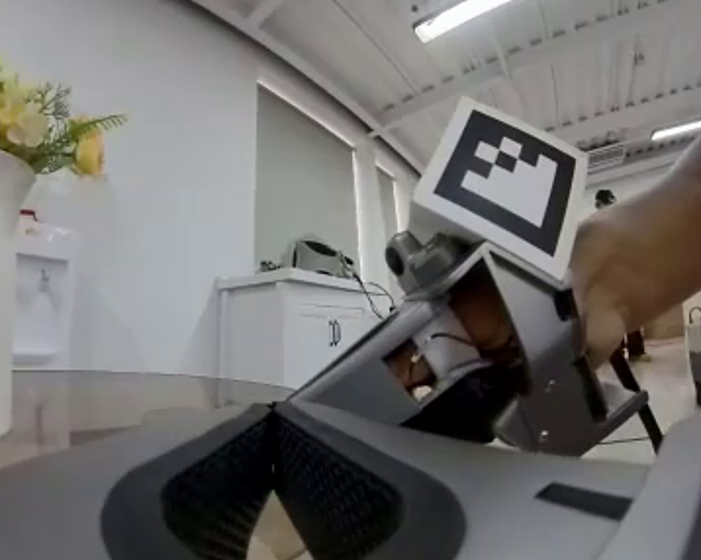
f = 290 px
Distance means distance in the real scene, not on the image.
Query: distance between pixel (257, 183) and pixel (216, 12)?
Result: 1.36 metres
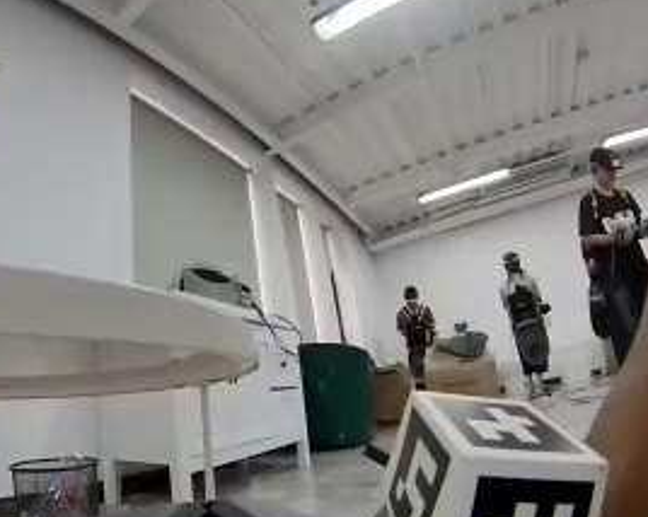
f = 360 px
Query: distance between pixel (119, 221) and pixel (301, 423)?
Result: 1.47 metres
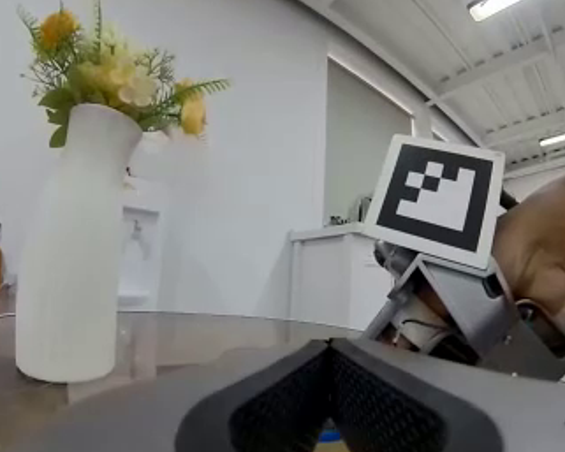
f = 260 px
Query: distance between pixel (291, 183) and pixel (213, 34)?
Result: 1.13 metres
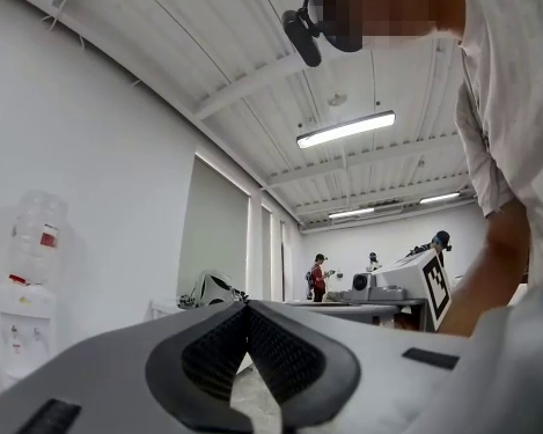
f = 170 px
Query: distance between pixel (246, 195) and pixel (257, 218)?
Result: 0.50 metres
